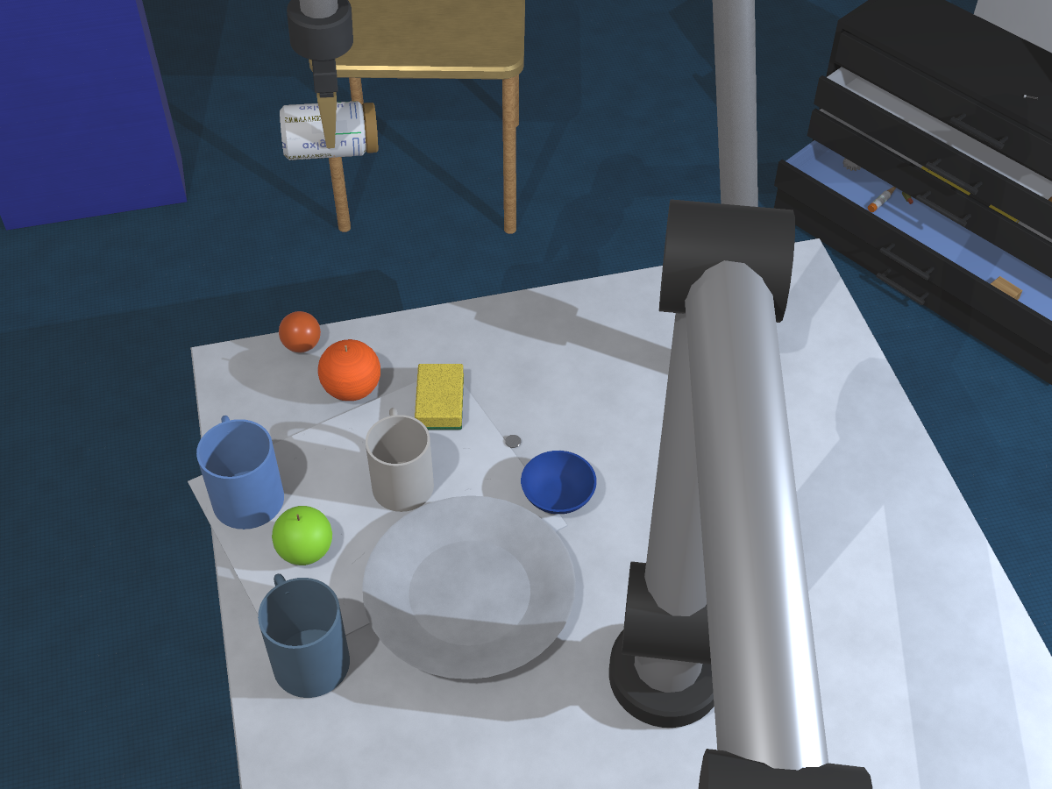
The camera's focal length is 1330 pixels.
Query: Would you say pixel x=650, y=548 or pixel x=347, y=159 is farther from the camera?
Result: pixel x=347, y=159
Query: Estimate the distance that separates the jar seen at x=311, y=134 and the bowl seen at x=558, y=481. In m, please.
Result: 0.53 metres
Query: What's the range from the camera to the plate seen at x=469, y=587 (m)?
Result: 1.60 metres
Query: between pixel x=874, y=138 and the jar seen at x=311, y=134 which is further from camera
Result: pixel x=874, y=138
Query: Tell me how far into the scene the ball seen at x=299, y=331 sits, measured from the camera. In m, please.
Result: 1.80 metres
